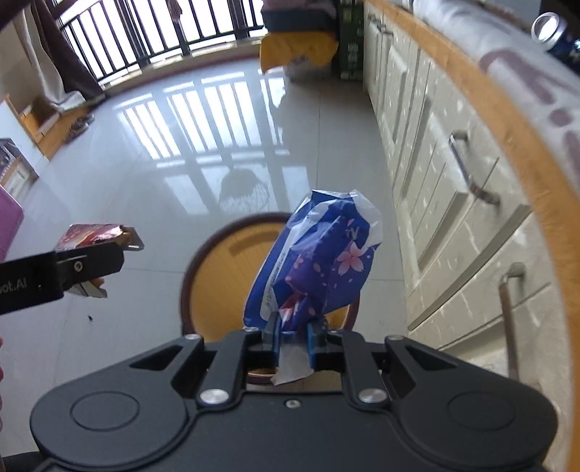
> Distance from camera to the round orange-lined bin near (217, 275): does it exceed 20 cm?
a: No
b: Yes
b
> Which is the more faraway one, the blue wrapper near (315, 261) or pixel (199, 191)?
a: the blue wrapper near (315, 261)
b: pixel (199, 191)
b
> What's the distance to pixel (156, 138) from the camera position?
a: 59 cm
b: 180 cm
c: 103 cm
c
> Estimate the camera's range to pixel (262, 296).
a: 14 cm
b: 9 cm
a
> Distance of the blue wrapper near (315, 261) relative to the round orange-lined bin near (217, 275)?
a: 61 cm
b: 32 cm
b
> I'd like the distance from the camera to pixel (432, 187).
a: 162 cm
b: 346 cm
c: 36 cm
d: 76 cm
c
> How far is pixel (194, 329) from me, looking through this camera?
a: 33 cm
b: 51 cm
a
